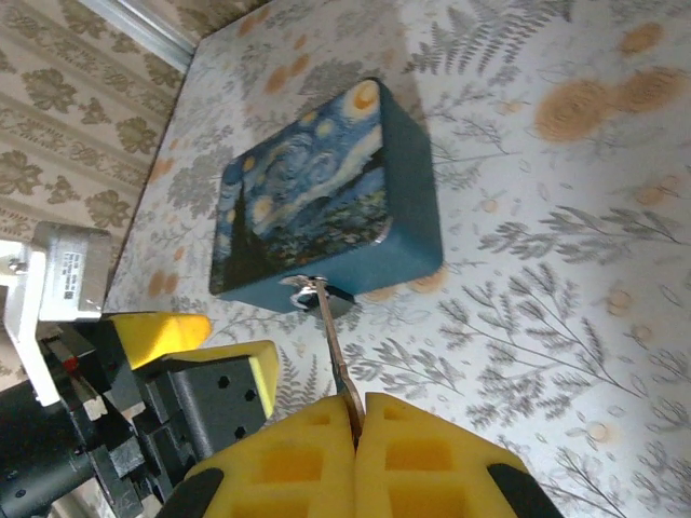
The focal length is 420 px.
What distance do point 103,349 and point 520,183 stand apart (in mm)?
284

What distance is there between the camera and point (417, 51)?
38.2 cm

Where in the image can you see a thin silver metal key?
(335,356)

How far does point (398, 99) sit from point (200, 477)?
0.366 m

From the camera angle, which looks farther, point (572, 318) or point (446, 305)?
point (446, 305)

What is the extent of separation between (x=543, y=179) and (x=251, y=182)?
22.0 centimetres

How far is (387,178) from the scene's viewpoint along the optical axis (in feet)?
0.829

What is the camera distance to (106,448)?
174 millimetres

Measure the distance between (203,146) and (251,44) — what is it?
16.3cm

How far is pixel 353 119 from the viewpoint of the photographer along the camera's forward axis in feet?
0.946

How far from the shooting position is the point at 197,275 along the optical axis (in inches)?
19.63

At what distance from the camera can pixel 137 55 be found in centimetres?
74.0

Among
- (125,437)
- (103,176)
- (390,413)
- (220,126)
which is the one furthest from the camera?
(103,176)

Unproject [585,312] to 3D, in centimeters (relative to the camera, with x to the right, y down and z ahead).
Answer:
(13.1, 3.0, 23.2)

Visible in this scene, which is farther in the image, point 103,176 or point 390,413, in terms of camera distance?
point 103,176

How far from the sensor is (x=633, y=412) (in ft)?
0.672

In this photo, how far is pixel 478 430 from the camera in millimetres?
247

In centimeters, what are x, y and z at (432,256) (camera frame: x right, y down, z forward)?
(5.6, -0.2, 28.0)
